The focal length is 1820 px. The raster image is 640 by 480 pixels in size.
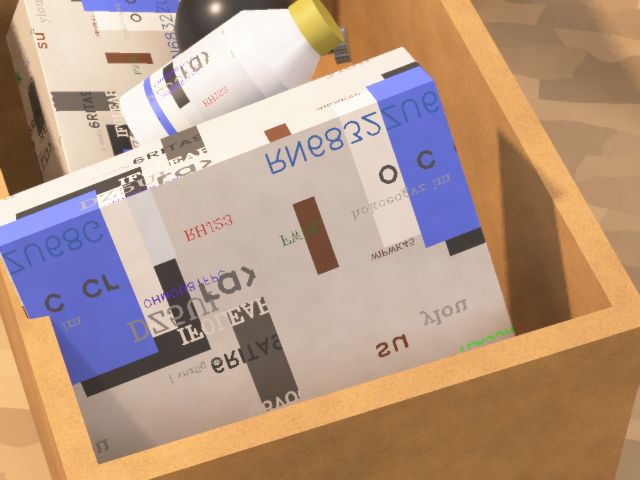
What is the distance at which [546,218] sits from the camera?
2.770ft

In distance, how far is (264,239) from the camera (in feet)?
2.613

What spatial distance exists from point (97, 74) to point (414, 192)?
23.8cm

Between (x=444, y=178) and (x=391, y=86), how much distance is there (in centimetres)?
4.7

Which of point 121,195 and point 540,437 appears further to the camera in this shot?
point 540,437

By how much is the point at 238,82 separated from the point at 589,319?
219 mm

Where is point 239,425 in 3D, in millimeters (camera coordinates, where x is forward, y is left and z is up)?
(756, 34, -77)

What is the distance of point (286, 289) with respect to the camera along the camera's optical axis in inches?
31.77

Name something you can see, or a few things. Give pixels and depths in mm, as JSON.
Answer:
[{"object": "bottle", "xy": [232, 69], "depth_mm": 892}]

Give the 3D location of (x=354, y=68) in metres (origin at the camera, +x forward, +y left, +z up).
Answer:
(0.833, -0.016, 0.079)

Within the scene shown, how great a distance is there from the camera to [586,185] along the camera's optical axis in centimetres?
105.2

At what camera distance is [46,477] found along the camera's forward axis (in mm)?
936

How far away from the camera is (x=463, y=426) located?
0.800 m

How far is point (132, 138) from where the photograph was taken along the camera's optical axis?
949mm

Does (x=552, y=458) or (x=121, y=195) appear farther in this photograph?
(x=552, y=458)

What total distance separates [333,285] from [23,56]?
0.267 meters

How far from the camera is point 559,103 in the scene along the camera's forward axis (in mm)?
1091

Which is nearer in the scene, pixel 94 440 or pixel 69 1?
pixel 94 440
